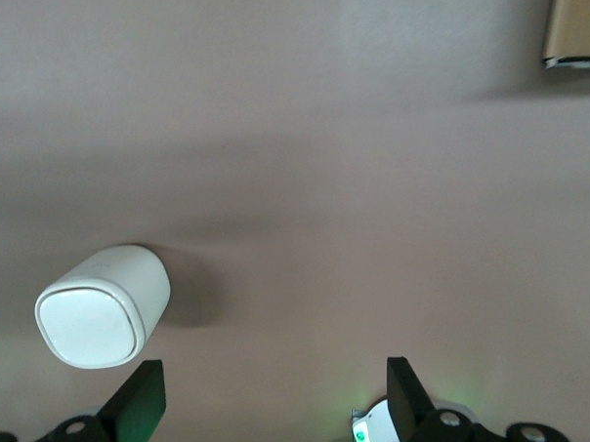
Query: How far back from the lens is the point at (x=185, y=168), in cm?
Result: 54.0 centimetres
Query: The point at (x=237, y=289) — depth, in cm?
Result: 60.6 centimetres
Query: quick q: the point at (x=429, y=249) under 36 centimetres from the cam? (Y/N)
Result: N
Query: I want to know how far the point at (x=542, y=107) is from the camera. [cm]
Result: 49.0 centimetres
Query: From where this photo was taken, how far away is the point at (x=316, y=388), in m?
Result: 0.673 metres
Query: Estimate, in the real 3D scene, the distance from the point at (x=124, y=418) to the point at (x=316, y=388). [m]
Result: 0.622 metres
